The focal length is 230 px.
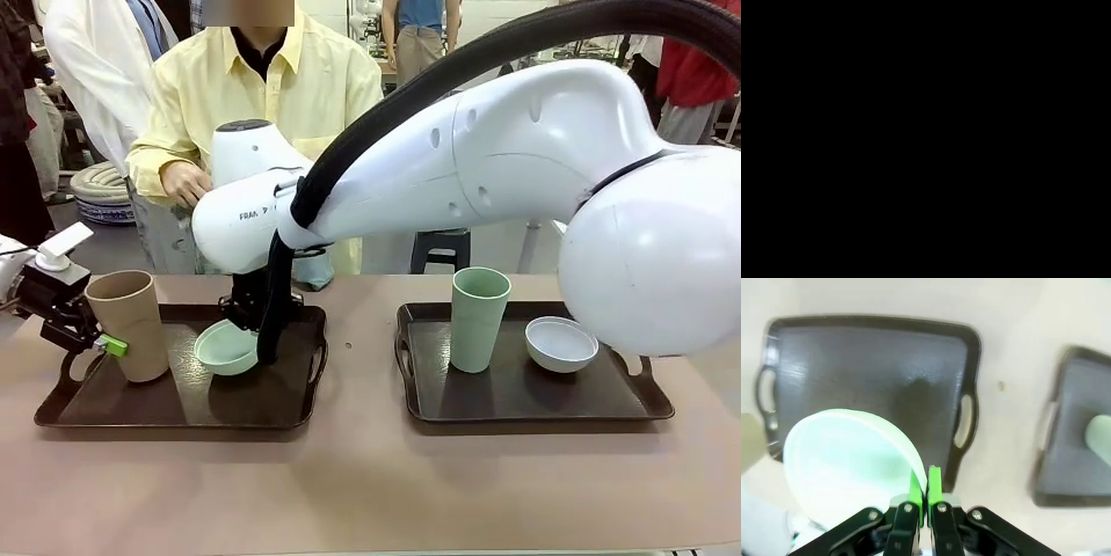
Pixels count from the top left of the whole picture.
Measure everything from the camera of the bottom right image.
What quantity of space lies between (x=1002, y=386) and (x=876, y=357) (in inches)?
8.11

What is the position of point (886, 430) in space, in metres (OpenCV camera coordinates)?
(-0.023, 0.008, 0.136)

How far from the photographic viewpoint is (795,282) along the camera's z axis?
1.110ft

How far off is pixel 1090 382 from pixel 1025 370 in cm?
12.7

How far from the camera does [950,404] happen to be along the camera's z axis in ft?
1.179

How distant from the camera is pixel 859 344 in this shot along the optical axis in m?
0.352

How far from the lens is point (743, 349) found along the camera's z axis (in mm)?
384

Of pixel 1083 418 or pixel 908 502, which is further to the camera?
pixel 1083 418

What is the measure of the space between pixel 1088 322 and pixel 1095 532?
46.3 centimetres

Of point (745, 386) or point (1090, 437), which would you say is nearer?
point (1090, 437)

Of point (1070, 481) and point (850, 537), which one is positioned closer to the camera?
point (850, 537)

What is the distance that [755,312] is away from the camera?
0.360 m

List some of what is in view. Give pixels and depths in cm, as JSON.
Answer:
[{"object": "mint bowl", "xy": [845, 465], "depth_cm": 17.1}]

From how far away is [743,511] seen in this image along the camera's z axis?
1.717 meters

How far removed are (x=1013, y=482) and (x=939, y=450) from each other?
0.150 metres

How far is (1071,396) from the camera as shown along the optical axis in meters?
0.331

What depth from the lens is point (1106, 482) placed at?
0.356 m

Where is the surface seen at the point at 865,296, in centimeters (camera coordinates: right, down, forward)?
(-9.9, -20.1, 33.5)
